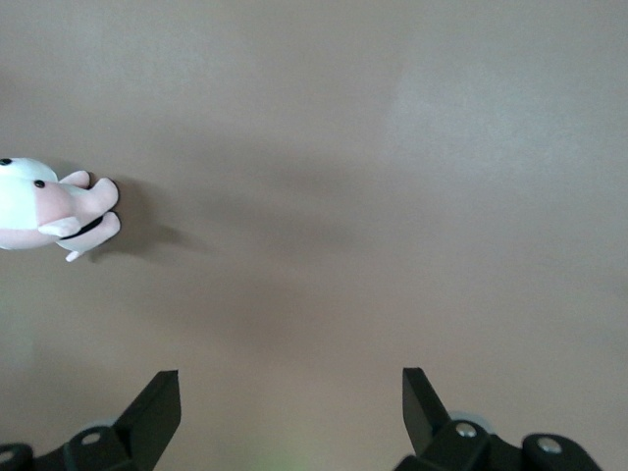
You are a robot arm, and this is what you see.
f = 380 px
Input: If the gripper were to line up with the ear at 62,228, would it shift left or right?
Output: left
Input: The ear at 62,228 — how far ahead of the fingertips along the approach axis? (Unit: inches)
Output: 11.9
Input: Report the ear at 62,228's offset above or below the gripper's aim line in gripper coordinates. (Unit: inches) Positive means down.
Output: -1.4
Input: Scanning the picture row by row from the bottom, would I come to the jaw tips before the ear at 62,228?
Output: yes
